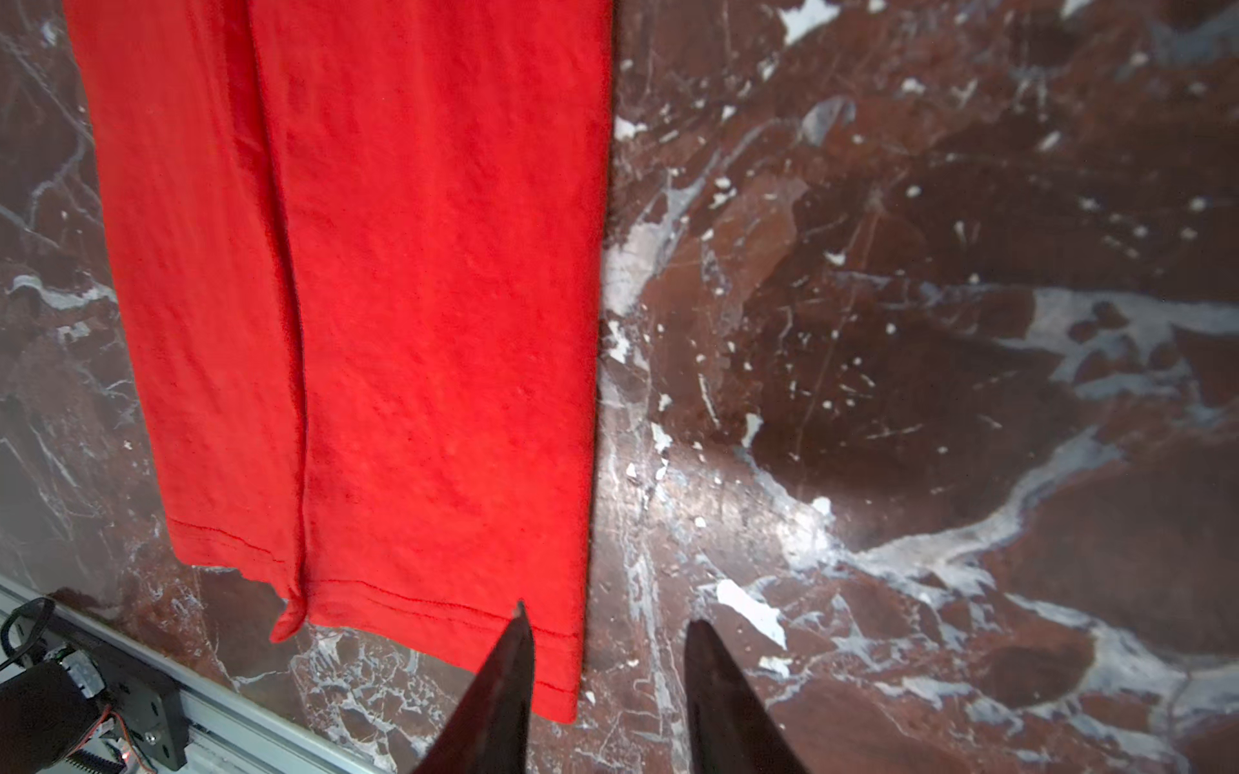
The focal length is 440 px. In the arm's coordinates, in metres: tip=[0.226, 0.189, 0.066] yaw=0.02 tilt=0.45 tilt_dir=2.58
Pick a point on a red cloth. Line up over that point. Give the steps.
Red cloth: at (355, 165)
Where the gripper would land: (664, 509)
Offset right in the image ≈ -0.113 m
Offset up in the image ≈ 0.107 m
Image right, in the arm's axes = (cos(yaw), sin(yaw)) = (cos(0.02), sin(0.02)) = (1.000, 0.020)
Image up, in the arm's axes = (-sin(yaw), cos(yaw)) = (-0.020, 1.000)
Move = offset right × image right + offset up × image up = -0.113 × (1.000, 0.020) + 0.107 × (-0.020, 1.000) = (-0.115, 0.105) m
Goal = tip + move = (0.226, 0.189) + (-0.115, 0.105) = (0.111, 0.294) m
Length of the move = √((-0.115)² + 0.105²) = 0.156 m
Lined up already (within 0.02 m)? 0.156 ≥ 0.02, so no
